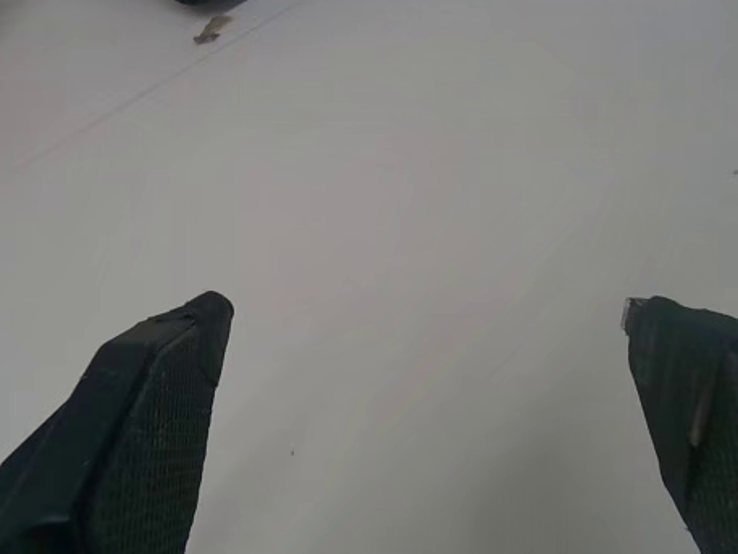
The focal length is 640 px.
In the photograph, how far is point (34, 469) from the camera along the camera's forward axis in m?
0.061

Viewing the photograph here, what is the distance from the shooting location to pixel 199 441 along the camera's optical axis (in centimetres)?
8.9

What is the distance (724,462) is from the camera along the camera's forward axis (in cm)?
7.2

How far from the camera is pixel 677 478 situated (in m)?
0.083

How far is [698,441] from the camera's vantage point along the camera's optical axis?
78 millimetres

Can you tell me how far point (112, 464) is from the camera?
0.204ft

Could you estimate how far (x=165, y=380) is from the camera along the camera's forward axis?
0.248ft

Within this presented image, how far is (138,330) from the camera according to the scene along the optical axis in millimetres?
83

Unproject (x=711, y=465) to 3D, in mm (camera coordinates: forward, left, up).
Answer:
(75, -41, -23)

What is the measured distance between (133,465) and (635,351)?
0.073m

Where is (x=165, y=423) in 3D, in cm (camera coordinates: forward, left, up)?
(7.5, 2.4, -1.7)

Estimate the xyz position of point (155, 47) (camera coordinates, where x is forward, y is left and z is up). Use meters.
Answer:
(0.327, 0.110, 0.119)

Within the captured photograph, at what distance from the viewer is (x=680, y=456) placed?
8.2 centimetres
